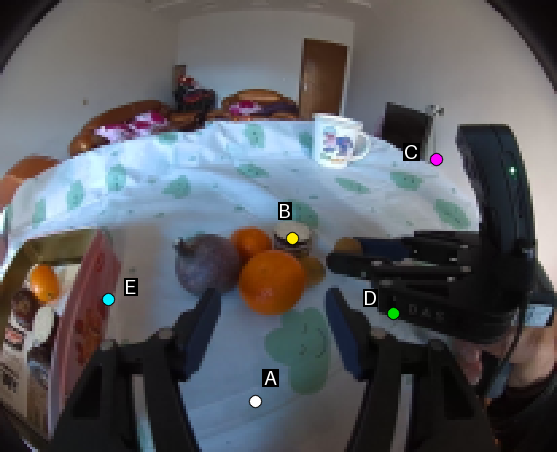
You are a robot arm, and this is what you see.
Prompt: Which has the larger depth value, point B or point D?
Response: point B

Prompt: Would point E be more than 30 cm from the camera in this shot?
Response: no

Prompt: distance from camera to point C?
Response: 114.4 cm

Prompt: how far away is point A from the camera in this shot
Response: 10.0 cm

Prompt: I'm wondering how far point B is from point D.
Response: 10.2 cm

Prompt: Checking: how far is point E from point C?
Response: 179.7 cm

